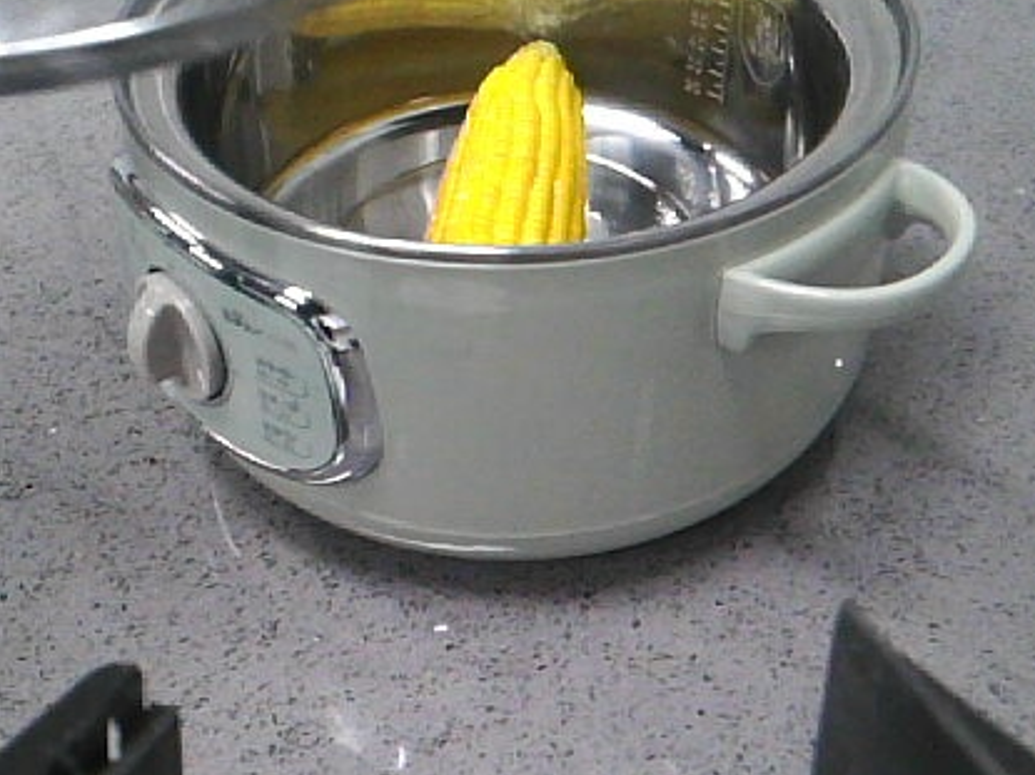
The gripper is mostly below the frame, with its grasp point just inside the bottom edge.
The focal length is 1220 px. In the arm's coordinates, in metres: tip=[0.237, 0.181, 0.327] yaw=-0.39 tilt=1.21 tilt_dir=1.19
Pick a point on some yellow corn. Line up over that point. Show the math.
Yellow corn: at (510, 150)
Spot straight below the gripper: below the image
Offset right in the image ≈ 0.007 m
Offset up in the image ≈ 0.293 m
Image right, in the arm's axes = (cos(yaw), sin(yaw)) = (cos(-0.39), sin(-0.39)) = (0.925, -0.380)
Image up, in the arm's axes = (-sin(yaw), cos(yaw)) = (0.380, 0.925)
Move = offset right · image right + offset up · image up = 0.007 · (0.925, -0.380) + 0.293 · (0.380, 0.925) = (0.118, 0.268) m
New position = tip + move = (0.237, 0.181) + (0.118, 0.268) = (0.355, 0.449) m
Length of the move = √(0.118² + 0.268²) = 0.293 m
Already lined up (within 0.02 m)? 0.293 ≥ 0.02, so no
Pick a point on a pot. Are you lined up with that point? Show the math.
Pot: at (524, 412)
Spot straight below the gripper: below the image
Offset right in the image ≈ 0.007 m
Offset up in the image ≈ 0.177 m
Image right, in the arm's axes = (cos(yaw), sin(yaw)) = (cos(-0.39), sin(-0.39)) = (0.925, -0.380)
Image up, in the arm's axes = (-sin(yaw), cos(yaw)) = (0.380, 0.925)
Move = offset right · image right + offset up · image up = 0.007 · (0.925, -0.380) + 0.177 · (0.380, 0.925) = (0.074, 0.161) m
New position = tip + move = (0.237, 0.181) + (0.074, 0.161) = (0.311, 0.342) m
Length of the move = √(0.074² + 0.161²) = 0.177 m
Lined up (within 0.02 m)? 0.177 ≥ 0.02, so no
